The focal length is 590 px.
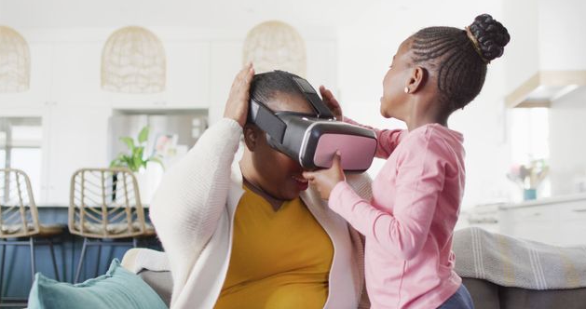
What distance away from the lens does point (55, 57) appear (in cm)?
552

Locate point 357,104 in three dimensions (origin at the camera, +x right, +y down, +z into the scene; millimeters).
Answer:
(646, -501, 5938)

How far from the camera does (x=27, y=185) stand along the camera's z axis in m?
3.11

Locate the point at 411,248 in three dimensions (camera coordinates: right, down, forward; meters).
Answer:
(0.17, 0.13, 0.83)

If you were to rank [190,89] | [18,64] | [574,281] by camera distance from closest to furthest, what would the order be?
[574,281] → [18,64] → [190,89]

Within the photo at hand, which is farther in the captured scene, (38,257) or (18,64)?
(18,64)

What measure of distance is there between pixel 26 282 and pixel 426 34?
299cm

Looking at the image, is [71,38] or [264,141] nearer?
[264,141]

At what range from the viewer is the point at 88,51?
5.53 meters

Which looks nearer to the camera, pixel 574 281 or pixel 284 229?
pixel 284 229

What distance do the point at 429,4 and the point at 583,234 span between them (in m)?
2.76

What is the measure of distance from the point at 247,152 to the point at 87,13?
4.45m

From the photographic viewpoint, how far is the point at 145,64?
5101 mm

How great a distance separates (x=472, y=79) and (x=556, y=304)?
0.63 metres

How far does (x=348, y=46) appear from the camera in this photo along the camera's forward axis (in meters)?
5.81

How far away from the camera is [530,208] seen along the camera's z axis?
340 centimetres

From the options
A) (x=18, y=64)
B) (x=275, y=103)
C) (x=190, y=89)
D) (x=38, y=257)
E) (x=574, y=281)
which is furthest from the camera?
(x=190, y=89)

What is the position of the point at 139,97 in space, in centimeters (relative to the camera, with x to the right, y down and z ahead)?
(-141, -53, 542)

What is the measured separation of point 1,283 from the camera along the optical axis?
3046 mm

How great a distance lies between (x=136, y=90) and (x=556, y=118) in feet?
10.5

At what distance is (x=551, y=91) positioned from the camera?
12.5 ft

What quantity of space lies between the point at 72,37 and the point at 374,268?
17.2 feet

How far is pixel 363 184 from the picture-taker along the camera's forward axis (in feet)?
3.84
